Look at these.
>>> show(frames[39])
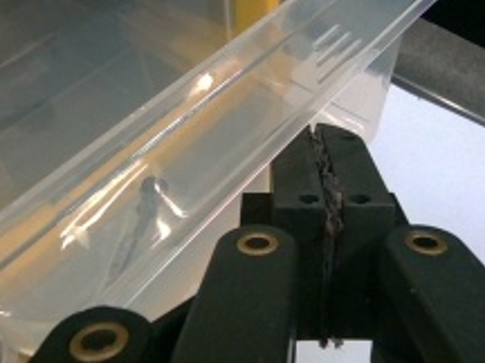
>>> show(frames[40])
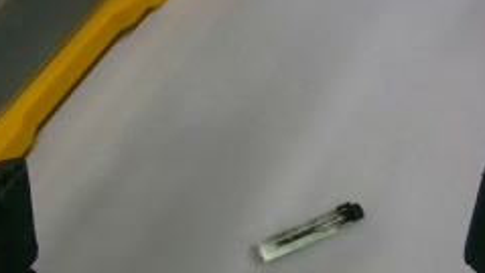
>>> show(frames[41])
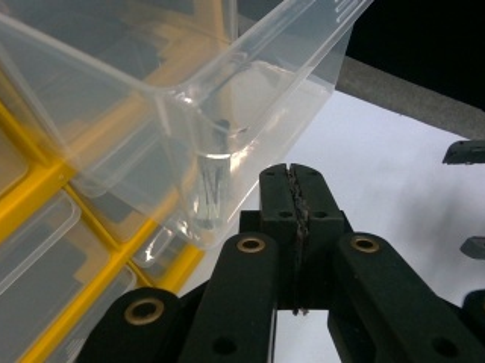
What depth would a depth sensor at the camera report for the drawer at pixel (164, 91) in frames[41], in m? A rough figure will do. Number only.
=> 0.06
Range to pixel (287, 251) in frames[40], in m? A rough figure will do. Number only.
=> 0.20
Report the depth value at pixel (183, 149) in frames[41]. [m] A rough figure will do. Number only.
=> 0.08
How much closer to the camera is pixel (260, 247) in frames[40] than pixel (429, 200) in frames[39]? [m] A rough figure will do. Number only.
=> 0.20
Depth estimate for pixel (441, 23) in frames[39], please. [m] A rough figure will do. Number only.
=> 1.25
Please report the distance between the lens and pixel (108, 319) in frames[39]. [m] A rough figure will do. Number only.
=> 0.06
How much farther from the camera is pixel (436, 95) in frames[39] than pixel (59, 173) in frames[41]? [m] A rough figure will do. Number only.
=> 1.10
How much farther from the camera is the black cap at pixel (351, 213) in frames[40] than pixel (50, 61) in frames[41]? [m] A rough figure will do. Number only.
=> 0.13
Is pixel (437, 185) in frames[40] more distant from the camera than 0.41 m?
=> no
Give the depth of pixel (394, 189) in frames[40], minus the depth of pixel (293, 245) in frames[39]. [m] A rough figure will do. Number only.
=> 0.15
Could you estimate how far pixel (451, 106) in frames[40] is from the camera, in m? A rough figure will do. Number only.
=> 0.24
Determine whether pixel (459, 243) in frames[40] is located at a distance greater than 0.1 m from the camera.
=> yes
